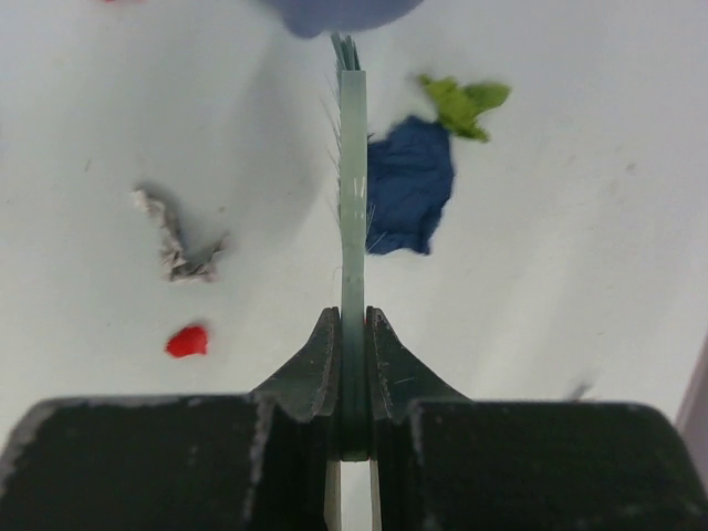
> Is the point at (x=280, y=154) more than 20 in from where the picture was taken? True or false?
false
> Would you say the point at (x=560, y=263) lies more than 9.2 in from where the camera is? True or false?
true
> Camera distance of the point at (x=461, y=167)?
approx. 15.7 in
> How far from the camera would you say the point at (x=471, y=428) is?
approx. 1.3 in
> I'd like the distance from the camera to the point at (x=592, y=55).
approx. 16.9 in
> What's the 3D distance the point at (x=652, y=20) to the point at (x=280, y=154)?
approx. 16.2 in
